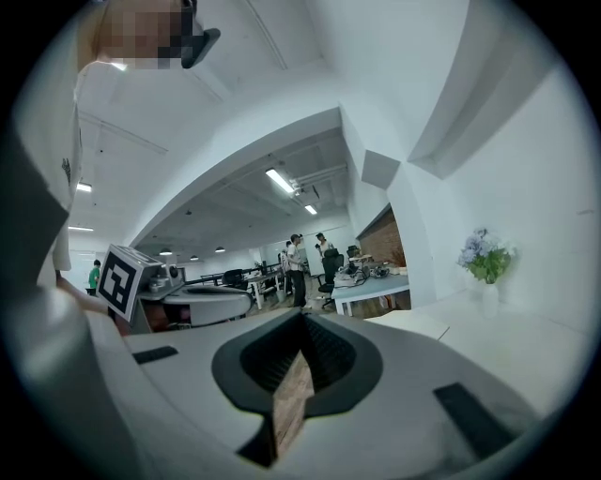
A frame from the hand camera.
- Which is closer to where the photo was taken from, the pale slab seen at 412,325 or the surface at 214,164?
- the pale slab seen at 412,325
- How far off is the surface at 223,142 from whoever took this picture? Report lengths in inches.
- approx. 45.0 in
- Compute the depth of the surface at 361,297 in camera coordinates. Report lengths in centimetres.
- approx. 102.6 cm
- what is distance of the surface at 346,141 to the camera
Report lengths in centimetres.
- approx. 102.8 cm
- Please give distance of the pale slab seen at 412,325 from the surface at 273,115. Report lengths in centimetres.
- approx. 162.0 cm
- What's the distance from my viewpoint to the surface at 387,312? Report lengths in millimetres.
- approx. 1790 mm
